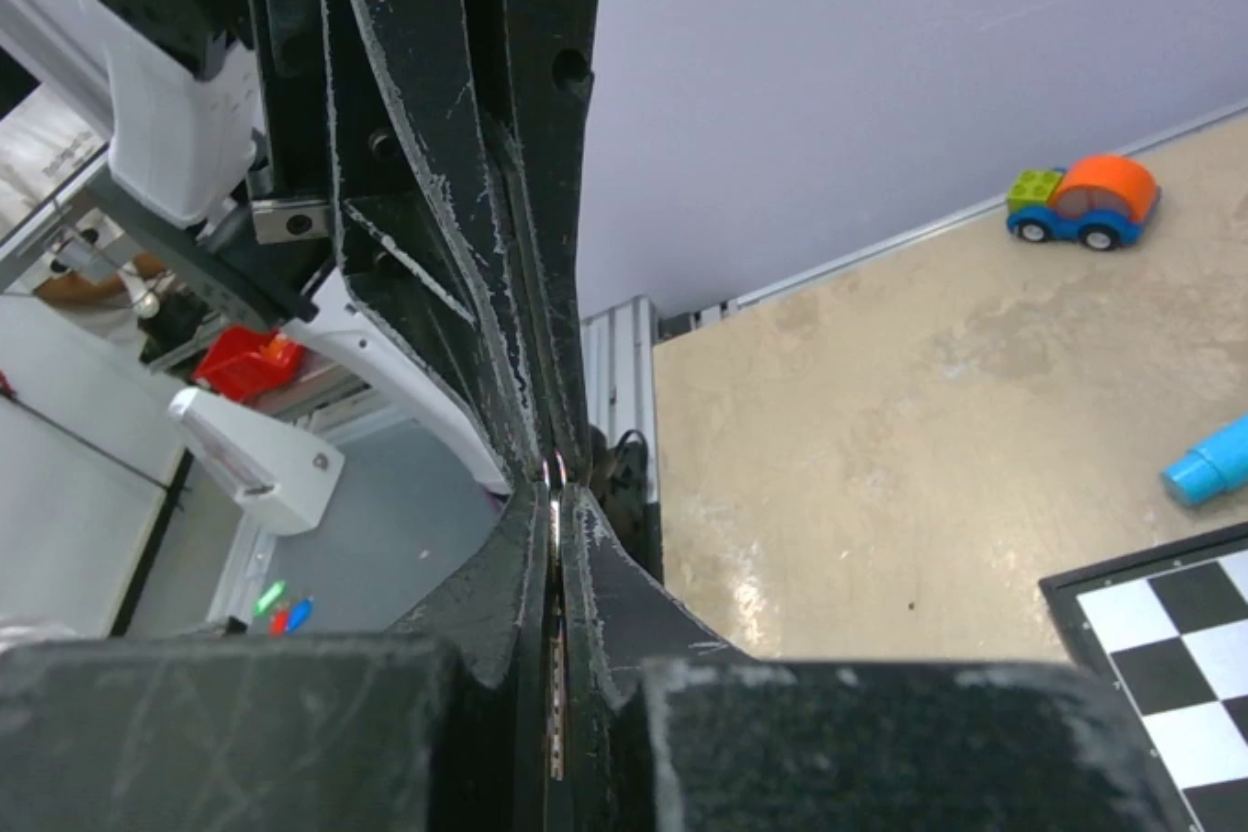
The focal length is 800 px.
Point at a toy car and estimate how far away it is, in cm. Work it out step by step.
Location: (1085, 202)
Edge pixels: (1082, 160), (1082, 243)
Size in pixels = 243 - 160 = 83 px
Physical size ≈ 6.3 cm
Distance = focal length × physical size / size in pixels = 800 × 6.3 / 83 = 60.7 cm
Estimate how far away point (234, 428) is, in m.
0.870
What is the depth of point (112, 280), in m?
1.622
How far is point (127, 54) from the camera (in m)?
0.310
